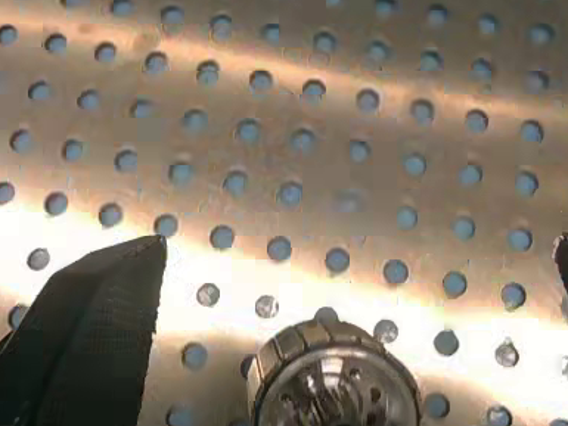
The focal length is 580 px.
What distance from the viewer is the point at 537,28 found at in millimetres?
179

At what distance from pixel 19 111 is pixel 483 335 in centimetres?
14.7

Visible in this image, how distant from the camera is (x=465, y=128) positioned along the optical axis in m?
0.17

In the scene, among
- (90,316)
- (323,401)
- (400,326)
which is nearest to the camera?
(90,316)

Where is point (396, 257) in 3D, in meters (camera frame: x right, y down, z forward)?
(0.031, 0.012, 0.163)

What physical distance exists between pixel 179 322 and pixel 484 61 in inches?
4.67

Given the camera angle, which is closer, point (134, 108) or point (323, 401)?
point (323, 401)

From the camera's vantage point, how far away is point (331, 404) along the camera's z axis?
12.7cm

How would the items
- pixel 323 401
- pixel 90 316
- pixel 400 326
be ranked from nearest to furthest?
pixel 90 316 < pixel 323 401 < pixel 400 326

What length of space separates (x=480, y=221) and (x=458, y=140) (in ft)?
0.08

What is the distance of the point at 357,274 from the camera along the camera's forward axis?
162 mm

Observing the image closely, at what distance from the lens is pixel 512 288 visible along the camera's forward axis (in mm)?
161

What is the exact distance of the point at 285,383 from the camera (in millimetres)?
130

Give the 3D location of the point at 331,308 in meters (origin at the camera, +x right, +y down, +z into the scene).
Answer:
(0.013, 0.026, 0.160)

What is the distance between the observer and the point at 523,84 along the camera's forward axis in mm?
175

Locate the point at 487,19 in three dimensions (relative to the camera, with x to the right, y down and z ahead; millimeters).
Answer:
(64, -61, 180)

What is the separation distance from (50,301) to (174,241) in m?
0.09

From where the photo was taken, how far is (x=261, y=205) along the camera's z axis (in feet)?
0.55

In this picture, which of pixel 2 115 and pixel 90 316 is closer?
pixel 90 316

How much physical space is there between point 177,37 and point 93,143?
0.04m

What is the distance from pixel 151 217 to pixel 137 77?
4.4 cm

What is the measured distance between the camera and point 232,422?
0.15 meters

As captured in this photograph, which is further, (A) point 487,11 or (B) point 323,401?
(A) point 487,11
